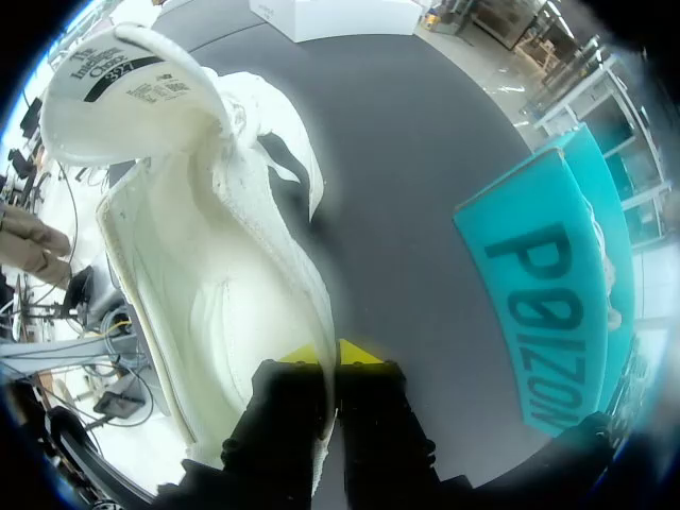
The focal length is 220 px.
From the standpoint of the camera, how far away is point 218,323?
17.2 cm

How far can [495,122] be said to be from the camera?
0.268 metres

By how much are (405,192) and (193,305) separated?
0.243 meters

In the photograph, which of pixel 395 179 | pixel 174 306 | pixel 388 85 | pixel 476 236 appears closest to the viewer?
pixel 174 306

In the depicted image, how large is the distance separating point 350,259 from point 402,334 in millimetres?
92

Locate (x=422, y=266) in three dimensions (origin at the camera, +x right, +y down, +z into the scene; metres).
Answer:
(0.093, 0.008, 0.219)

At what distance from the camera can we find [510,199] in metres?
0.141

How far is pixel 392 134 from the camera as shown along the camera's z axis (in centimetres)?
24.1

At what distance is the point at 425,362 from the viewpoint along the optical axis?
0.205m

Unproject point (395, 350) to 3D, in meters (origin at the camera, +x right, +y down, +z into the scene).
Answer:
(0.063, 0.092, 0.205)

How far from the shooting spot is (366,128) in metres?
0.239

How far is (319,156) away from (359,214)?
0.261 ft

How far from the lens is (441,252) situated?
22.3 cm

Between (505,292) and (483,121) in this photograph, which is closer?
(505,292)

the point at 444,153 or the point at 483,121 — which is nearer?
the point at 444,153

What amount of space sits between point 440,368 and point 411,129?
292mm

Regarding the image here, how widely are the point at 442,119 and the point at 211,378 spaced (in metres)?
0.433

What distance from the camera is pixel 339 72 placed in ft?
0.835

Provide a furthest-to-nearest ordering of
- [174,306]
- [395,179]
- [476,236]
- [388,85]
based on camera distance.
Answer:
[388,85]
[395,179]
[476,236]
[174,306]

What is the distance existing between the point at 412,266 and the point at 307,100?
0.804 ft

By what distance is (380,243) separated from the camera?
0.720 ft

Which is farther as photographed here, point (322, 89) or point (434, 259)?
point (322, 89)

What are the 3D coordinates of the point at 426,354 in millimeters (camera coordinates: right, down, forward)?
(99, 102, 206)
